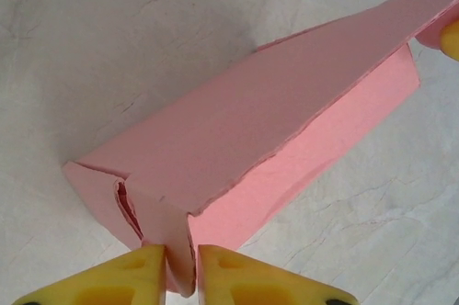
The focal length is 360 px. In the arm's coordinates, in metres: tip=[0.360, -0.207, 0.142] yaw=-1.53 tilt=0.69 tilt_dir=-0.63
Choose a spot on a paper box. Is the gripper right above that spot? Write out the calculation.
Paper box: pixel (258, 137)
Going straight down, the gripper lands at: (143, 242)
Gap right in the image ≈ 0.019 m
Gap up in the image ≈ 0.033 m
Image right, in the arm's axes = (cos(yaw), sin(yaw)) = (cos(-1.53), sin(-1.53)) = (0.041, -0.999)
Image up, in the arm's axes = (-sin(yaw), cos(yaw)) = (0.999, 0.041)
Move = gap right × image right + gap up × image up = 0.019 × (0.041, -0.999) + 0.033 × (0.999, 0.041) = (0.034, -0.018) m
Target = tip + move = (0.360, -0.207) + (0.034, -0.018) = (0.394, -0.225) m
Distance to move = √(0.034² + (-0.018)²) = 0.038 m
Lined up (within 0.02 m)? 0.038 ≥ 0.02, so no
